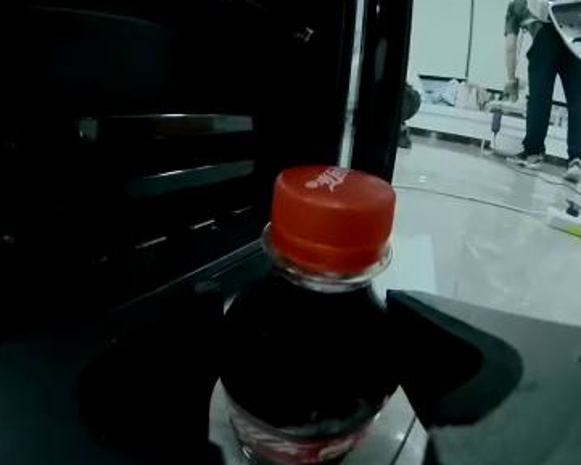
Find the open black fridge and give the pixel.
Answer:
(118, 110)

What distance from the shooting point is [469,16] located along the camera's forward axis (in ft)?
5.321

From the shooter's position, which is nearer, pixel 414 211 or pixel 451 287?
pixel 451 287

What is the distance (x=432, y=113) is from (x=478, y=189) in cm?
224.1

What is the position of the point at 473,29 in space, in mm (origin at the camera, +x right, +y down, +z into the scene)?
(2100, -2176, 1667)

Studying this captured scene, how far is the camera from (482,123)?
1953 millimetres

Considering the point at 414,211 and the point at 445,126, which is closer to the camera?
the point at 414,211

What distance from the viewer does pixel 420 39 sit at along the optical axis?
2082 millimetres

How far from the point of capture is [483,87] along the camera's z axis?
189.0 centimetres

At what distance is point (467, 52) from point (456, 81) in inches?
15.79

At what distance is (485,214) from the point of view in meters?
0.451

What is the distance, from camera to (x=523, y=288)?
24.2cm

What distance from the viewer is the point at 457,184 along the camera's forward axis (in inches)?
26.00

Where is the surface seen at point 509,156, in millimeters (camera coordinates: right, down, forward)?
(1776, -512, 1469)

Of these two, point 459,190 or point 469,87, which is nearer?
point 459,190

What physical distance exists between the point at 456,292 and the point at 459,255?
0.307ft

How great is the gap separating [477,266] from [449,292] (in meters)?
0.086

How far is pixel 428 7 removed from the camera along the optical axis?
1.823 m
